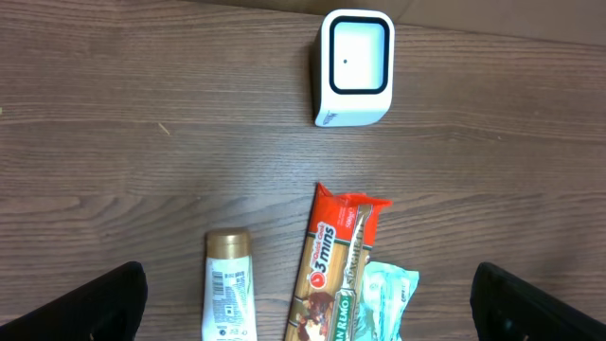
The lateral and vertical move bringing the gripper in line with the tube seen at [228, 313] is eighty-two millimetres left and two hundred eleven millimetres down.
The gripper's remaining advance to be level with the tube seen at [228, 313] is one hundred sixty millimetres.
